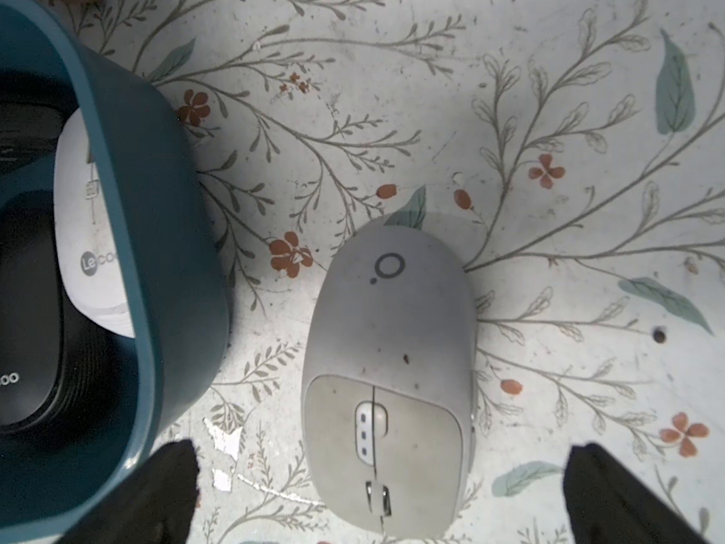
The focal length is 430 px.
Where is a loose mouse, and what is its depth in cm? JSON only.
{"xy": [388, 350], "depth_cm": 14.1}
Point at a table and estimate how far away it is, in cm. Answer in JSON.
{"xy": [718, 46], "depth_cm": 15.4}
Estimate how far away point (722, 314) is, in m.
0.155
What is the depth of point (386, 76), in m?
0.176
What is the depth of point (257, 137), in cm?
18.7
